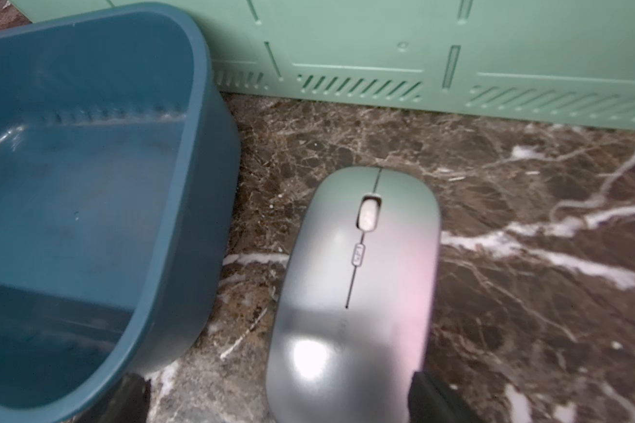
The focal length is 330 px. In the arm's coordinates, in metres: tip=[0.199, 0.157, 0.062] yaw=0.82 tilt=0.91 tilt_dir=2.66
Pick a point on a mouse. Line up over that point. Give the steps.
Mouse: at (349, 339)
Where the gripper would land: (301, 384)
Gap right in the image ≈ 0.020 m
Gap up in the image ≈ 0.014 m
Image right, in the arm's axes = (cos(yaw), sin(yaw)) = (cos(0.82), sin(0.82)) = (0.682, 0.731)
Image up, in the arm's axes = (-sin(yaw), cos(yaw)) = (-0.731, 0.682)
Move = gap right * image right + gap up * image up = 0.020 * (0.682, 0.731) + 0.014 * (-0.731, 0.682) = (0.003, 0.024) m
Goal = tip + move = (0.199, 0.157) + (0.003, 0.024) = (0.202, 0.181) m
Distance to move = sqrt(0.003^2 + 0.024^2) = 0.024 m
Lined up to begin with (within 0.02 m)? 0.024 >= 0.02, so no
